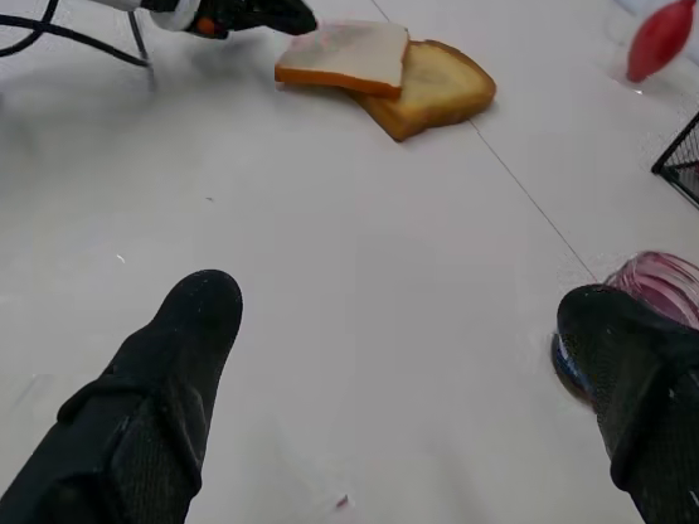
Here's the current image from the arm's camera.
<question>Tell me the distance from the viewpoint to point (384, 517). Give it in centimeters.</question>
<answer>About 22.6 centimeters.</answer>
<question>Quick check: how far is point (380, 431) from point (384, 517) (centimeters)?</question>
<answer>About 4.0 centimeters.</answer>
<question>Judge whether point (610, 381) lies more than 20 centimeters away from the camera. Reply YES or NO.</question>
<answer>NO.</answer>
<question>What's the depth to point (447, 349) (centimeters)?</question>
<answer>About 28.9 centimeters.</answer>
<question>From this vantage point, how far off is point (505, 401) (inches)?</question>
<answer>About 10.9 inches.</answer>
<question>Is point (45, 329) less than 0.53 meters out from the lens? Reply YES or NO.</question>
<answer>YES.</answer>
